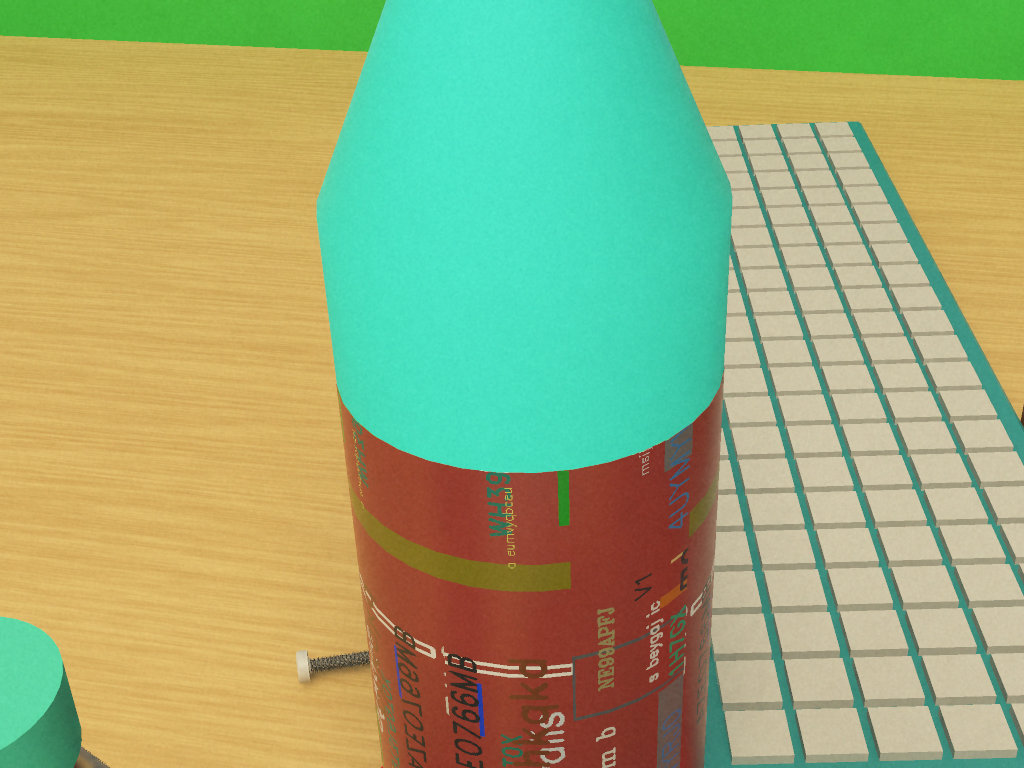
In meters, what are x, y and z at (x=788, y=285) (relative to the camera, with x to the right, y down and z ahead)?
(0.112, -0.040, 0.583)

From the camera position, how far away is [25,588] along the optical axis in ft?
1.53

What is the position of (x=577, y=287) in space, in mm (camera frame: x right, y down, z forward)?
(11, -16, 232)

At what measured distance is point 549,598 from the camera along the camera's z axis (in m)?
0.27

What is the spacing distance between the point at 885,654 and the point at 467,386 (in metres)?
0.21

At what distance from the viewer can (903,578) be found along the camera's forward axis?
424mm

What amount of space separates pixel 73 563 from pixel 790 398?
252 millimetres

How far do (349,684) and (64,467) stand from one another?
0.534ft

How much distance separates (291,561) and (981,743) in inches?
8.74

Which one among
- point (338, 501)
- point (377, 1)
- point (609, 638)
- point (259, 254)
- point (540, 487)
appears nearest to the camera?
point (540, 487)

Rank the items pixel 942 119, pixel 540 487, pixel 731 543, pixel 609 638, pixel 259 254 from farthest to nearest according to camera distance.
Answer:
pixel 942 119
pixel 259 254
pixel 731 543
pixel 609 638
pixel 540 487

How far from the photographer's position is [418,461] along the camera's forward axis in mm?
256

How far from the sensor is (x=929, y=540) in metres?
0.44

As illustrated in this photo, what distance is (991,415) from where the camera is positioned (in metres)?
0.49

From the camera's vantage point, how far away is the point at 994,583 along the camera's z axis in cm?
42.1

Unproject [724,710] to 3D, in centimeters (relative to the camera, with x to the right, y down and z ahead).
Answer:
(5.7, 8.8, 38.6)

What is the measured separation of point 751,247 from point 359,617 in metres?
0.26

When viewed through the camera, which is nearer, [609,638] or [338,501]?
[609,638]

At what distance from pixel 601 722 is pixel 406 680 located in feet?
0.13

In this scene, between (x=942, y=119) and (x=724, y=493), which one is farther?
(x=942, y=119)

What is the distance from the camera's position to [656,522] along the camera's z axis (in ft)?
0.87

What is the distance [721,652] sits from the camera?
15.78 inches
